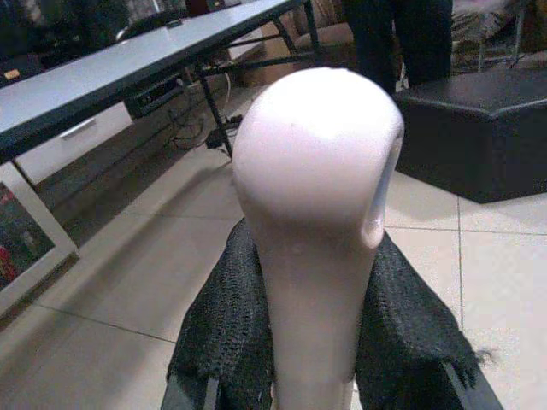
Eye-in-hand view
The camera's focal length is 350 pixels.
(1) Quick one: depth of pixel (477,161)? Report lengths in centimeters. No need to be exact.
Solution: I'd say 94 centimeters.
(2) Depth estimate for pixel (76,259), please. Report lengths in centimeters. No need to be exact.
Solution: Its depth is about 134 centimeters.
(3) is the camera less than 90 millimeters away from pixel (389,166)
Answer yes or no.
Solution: Yes.
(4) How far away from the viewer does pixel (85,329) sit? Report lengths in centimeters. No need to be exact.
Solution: Estimated at 100 centimeters.
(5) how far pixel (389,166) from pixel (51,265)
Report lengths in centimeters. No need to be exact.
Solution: Somewhere around 149 centimeters.
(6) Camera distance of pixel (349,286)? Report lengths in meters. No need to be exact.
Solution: Pixel (349,286) sits about 0.06 meters away.
